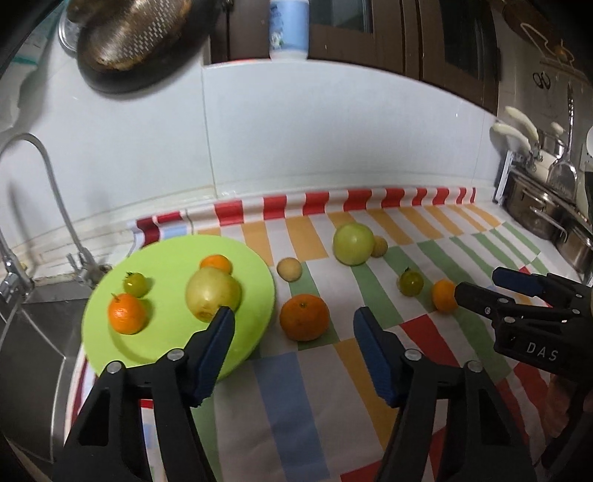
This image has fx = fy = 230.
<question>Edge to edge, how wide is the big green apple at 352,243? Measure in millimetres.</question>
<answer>48</answer>
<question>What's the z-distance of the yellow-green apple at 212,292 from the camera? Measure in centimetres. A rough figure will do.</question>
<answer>17</answer>
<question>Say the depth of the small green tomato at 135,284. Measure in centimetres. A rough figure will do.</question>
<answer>20</answer>
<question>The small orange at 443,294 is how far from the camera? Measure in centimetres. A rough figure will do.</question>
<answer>19</answer>
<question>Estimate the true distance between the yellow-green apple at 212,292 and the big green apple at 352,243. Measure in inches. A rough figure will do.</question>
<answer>6</answer>
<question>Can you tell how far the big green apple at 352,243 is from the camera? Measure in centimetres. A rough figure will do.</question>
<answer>24</answer>
